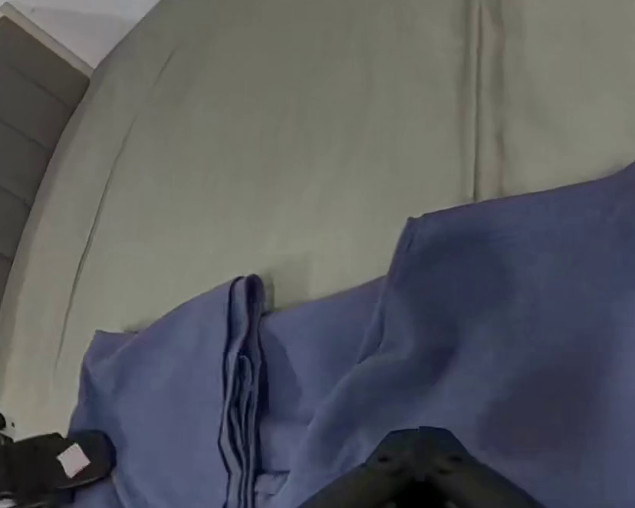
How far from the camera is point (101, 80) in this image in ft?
3.192

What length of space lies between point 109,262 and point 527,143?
1.341 ft

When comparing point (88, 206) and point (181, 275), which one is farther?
point (88, 206)

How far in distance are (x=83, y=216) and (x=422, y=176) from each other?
0.513 m

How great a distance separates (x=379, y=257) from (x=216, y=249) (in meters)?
0.141

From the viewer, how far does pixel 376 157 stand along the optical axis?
0.249 meters

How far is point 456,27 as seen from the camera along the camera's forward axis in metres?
0.254

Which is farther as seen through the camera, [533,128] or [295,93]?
[295,93]

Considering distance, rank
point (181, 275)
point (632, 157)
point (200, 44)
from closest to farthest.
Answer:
point (632, 157) < point (181, 275) < point (200, 44)

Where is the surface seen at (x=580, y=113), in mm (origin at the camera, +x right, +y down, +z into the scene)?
(125, -70, 177)

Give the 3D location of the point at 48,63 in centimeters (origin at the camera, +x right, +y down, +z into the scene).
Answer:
(-80.7, -53.2, 106.0)

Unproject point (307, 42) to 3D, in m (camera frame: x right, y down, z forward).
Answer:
(-0.015, -0.187, 0.362)

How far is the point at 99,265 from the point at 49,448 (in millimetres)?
227

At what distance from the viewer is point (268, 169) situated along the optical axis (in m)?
0.312

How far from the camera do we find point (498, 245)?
0.160m

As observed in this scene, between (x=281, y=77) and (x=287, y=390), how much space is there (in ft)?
0.876

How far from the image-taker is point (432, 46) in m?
0.260

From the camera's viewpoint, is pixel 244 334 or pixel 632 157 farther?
pixel 244 334

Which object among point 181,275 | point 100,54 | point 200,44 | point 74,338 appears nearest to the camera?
point 181,275

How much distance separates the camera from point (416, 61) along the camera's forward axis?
26.4cm

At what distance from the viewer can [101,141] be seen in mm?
663

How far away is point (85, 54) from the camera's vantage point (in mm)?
1166

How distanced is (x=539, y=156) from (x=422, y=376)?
0.381ft
